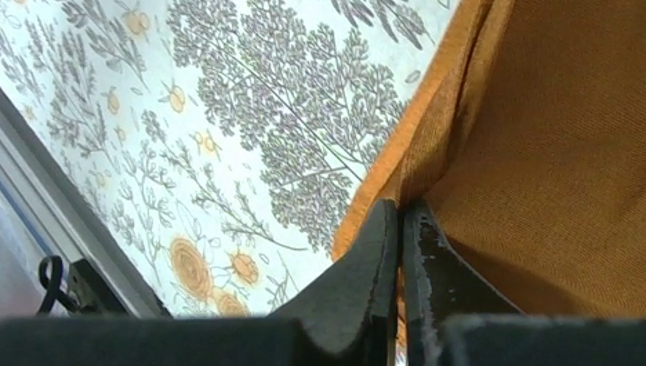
Measured from the camera, the surface at (x=496, y=155) is 6.3 inches away.
In this image, the depth of the surface at (x=283, y=35) is roughly 9.6 inches.
The direct distance between the surface at (x=283, y=35) and the surface at (x=97, y=270) works out to 11.4 inches.
Along the camera's viewing axis, the surface at (x=47, y=217) is 19.6 inches out.
The range from the camera to the surface at (x=14, y=49) is 17.4 inches.
